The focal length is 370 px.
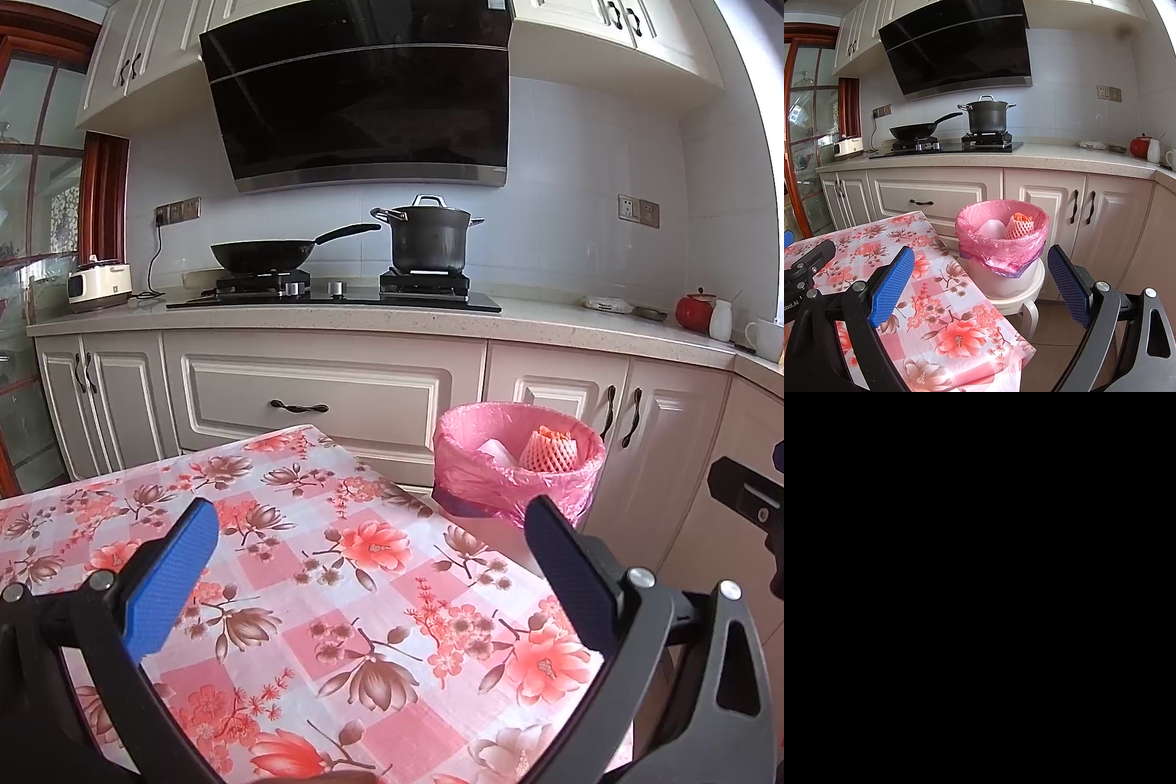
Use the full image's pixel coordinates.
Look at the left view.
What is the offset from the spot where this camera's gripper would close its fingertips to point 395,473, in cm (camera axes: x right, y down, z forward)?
(1.7, 14.0, 66.3)

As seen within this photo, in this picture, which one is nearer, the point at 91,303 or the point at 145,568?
the point at 145,568

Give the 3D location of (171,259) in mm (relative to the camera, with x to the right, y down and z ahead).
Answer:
(-927, -568, 1314)

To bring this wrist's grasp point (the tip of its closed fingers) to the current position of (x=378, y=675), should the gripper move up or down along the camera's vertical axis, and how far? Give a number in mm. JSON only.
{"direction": "down", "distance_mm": 184}

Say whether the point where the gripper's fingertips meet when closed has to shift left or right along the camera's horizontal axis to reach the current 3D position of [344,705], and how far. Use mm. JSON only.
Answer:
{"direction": "left", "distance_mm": 24}

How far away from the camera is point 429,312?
25.77 inches

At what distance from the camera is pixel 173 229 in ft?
4.168

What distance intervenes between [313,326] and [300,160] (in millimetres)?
713

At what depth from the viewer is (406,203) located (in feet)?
3.684

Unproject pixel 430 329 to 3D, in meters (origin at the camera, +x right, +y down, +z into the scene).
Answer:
(0.068, -0.111, 0.651)

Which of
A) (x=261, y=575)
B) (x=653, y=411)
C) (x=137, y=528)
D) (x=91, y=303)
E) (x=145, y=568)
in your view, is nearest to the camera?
(x=145, y=568)

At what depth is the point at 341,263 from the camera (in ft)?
4.040

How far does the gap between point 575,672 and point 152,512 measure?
495mm

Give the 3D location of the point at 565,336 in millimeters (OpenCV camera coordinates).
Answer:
(312, -100, 610)

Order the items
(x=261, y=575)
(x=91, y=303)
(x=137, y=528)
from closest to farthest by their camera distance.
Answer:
(x=261, y=575) → (x=137, y=528) → (x=91, y=303)

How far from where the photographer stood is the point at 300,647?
0.811 feet

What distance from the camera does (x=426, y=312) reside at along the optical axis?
2.107ft

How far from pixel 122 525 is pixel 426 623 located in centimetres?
37.3

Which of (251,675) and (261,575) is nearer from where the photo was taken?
(251,675)

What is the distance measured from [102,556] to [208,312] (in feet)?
1.829

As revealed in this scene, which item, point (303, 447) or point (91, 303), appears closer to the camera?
point (303, 447)

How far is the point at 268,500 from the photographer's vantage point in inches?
17.37

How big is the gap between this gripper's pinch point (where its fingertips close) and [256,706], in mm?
222

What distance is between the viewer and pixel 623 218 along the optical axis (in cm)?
100.5

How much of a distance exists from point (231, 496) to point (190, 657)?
247mm

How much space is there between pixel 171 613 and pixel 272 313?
67.8 cm

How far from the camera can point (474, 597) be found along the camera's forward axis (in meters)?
0.310
